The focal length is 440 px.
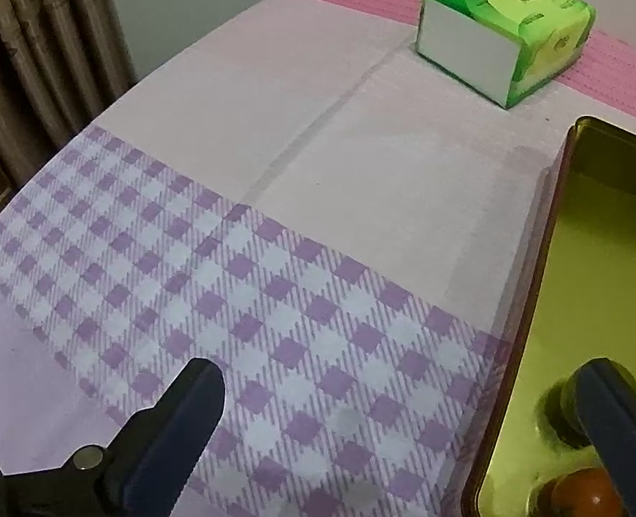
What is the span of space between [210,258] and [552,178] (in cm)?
21.8

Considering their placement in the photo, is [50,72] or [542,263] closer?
[542,263]

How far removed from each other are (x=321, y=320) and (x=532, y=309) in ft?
0.33

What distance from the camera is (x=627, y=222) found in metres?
0.23

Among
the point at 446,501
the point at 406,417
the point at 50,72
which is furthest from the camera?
the point at 50,72

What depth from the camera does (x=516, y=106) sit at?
29.9 centimetres

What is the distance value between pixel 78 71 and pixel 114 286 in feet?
3.00

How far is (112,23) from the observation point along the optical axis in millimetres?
895

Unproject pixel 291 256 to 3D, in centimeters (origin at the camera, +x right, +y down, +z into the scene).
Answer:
(-1.4, -0.1, 23.7)

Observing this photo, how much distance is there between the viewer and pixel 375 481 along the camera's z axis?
0.18 m

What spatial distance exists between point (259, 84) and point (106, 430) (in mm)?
260

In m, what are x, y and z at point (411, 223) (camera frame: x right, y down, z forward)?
(0.052, -0.019, 0.244)

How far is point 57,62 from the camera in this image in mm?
832

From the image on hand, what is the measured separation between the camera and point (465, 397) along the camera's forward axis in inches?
7.56

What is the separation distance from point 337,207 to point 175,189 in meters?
0.10

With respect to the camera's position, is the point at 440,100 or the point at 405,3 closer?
the point at 440,100

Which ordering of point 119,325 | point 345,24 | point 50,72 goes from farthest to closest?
point 50,72
point 345,24
point 119,325

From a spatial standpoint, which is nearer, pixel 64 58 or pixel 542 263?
pixel 542 263

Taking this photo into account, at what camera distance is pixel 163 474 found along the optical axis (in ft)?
0.27

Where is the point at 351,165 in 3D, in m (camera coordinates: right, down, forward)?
(0.020, -0.057, 0.271)

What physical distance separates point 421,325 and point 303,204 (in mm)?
97

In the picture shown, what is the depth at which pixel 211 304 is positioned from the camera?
226 mm

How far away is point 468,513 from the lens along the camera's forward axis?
0.412 ft
